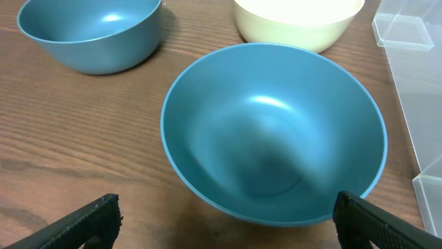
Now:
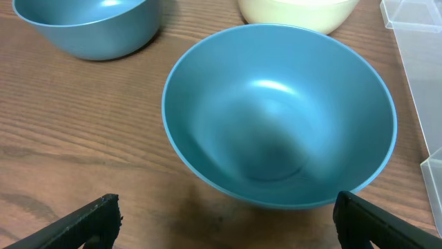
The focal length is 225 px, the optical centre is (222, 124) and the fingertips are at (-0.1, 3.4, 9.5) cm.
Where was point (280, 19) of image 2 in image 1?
[277, 37]
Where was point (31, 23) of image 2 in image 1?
[34, 39]
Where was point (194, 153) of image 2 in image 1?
[191, 169]
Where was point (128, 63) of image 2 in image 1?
[128, 77]
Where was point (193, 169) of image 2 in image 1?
[189, 184]
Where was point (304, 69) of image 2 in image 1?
[299, 86]
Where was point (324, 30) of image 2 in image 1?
[318, 48]
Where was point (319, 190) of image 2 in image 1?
[316, 206]
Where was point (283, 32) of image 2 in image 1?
[279, 52]
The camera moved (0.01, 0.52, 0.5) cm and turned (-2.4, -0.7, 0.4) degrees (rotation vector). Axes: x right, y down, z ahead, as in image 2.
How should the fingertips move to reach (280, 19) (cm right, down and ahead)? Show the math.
Match in image 1: (277, 37)
Lens distortion: small
Corrected for the turn = (277, 37) rotated by (2.4, 0.7, -0.4) degrees = (280, 25)
Disparity in y = 25 - 19 = 6 px, too small to triangulate
Depth by eye ≈ 24.9 cm
Right of the camera ≈ 6.5 cm
Down from the camera ≈ -11.8 cm
Offset = (right, down, depth) - fingertips = (6.5, -11.8, 24.9) - (-0.1, 3.4, 9.5) = (6.6, -15.2, 15.4) cm
Between the fingers? no
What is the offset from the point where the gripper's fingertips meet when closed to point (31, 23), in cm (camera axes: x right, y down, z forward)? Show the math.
Match in image 1: (34, 39)
Lens distortion: small
Corrected for the turn = (34, 39) rotated by (2.4, 0.7, -0.4) degrees = (35, 30)
Disparity in y = 30 - 23 = 7 px, too small to triangulate
Depth by eye ≈ 22.1 cm
Right of the camera ≈ -19.0 cm
Down from the camera ≈ -10.1 cm
Offset = (right, down, depth) - fingertips = (-19.0, -10.1, 22.1) - (-0.1, 3.4, 9.5) = (-18.9, -13.5, 12.6) cm
Between the fingers? no
